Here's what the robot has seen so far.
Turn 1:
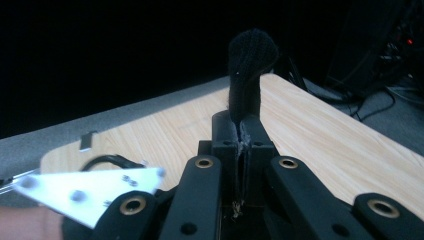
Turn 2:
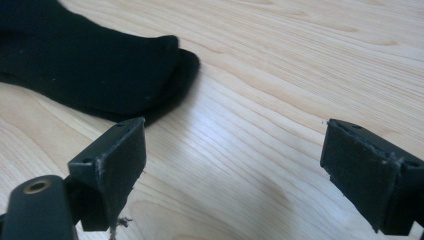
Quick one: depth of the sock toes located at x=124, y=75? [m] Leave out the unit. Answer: 0.17
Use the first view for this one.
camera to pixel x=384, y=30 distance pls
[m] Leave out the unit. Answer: 1.14
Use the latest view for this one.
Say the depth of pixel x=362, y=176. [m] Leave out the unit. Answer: 0.07
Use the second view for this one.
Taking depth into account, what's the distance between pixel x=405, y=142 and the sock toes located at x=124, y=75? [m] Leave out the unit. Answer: 0.20
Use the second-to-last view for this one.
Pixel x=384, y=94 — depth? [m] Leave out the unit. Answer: 1.59
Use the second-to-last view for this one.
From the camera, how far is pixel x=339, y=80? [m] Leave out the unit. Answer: 1.40
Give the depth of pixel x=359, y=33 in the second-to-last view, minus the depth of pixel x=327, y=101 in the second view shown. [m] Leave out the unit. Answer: 1.05
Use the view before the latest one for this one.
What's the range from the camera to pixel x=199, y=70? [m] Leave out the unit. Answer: 0.90
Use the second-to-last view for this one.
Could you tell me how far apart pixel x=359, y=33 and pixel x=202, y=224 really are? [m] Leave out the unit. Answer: 1.51
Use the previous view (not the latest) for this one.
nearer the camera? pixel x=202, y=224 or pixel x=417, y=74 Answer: pixel x=202, y=224
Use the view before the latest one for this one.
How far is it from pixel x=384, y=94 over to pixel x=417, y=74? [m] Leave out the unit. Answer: 0.22
